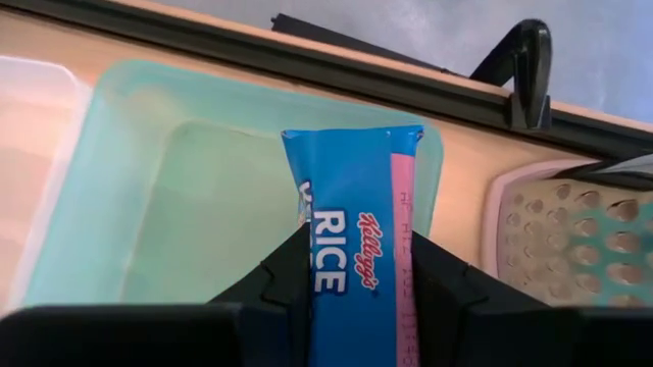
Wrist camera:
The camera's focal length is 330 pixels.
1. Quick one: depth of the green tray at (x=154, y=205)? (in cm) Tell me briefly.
Estimated at 23.1 cm.
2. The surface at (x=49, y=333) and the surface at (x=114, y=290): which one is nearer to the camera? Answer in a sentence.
It's the surface at (x=49, y=333).
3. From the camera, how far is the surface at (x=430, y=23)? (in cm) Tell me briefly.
Around 117.4 cm.
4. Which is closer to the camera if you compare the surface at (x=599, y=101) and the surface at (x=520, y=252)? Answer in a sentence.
That would be the surface at (x=520, y=252).
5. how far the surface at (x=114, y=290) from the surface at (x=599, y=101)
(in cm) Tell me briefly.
Roughly 149.2 cm.
